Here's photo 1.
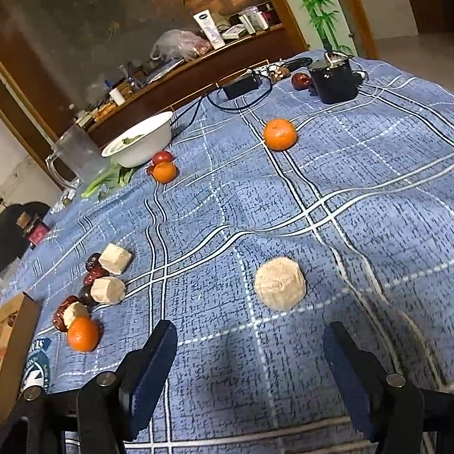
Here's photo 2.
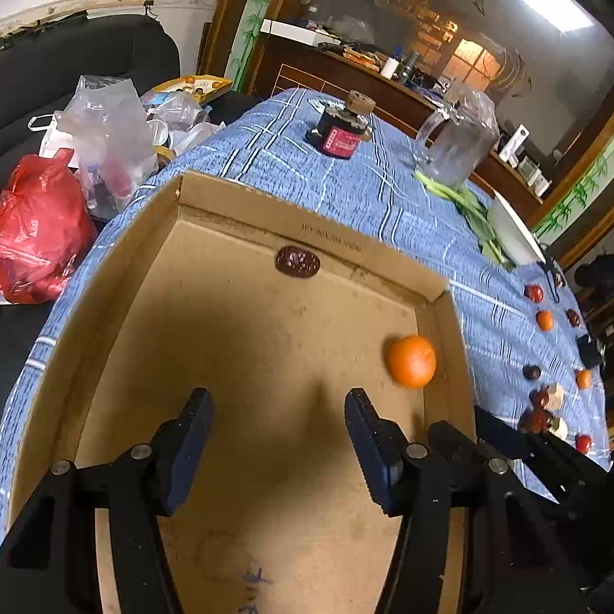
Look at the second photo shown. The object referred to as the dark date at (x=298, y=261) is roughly 3.0 cm long.
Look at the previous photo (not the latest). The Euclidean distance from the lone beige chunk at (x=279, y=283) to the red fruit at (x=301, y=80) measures 36.9 cm.
